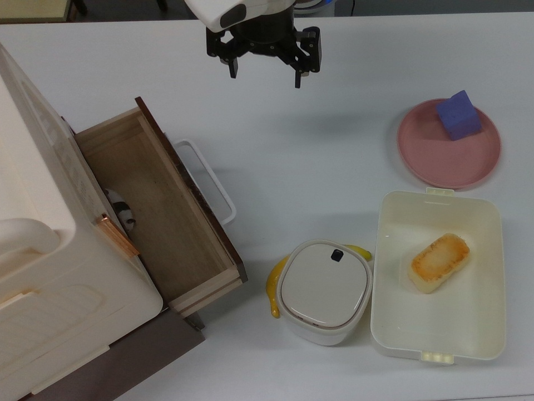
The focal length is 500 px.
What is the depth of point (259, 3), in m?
0.522
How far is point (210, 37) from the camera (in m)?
0.632
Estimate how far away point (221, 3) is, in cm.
50.5
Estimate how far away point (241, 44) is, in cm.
63.4
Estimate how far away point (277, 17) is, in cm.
56.4
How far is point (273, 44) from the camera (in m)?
0.624
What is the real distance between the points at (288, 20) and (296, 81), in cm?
11.9
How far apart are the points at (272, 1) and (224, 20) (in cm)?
5.6
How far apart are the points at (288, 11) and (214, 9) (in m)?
0.099
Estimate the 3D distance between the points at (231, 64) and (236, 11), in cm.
16.8
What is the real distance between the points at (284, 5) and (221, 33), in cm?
12.4
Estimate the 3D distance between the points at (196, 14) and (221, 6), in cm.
3.2
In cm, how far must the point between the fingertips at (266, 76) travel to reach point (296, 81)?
5.0
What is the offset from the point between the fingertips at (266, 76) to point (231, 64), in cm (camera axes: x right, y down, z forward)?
-4.3, -0.7, -3.4
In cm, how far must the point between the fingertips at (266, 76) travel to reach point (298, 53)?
6.9
